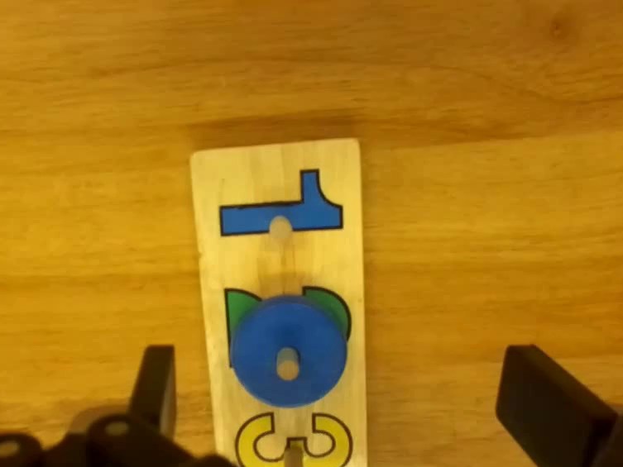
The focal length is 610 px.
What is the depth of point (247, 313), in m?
0.199
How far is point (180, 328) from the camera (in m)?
0.218
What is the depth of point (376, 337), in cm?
21.3
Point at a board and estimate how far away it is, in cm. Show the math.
Position in the image: (274, 191)
Opposite edges: (205, 330), (363, 320)
Apparent size = √((363 - 205)² + (330 - 320)²) = 158 px
Real size ≈ 5.4 cm
Depth = focal length · real size / apparent size = 610 · 5.4 / 158 = 20.8 cm
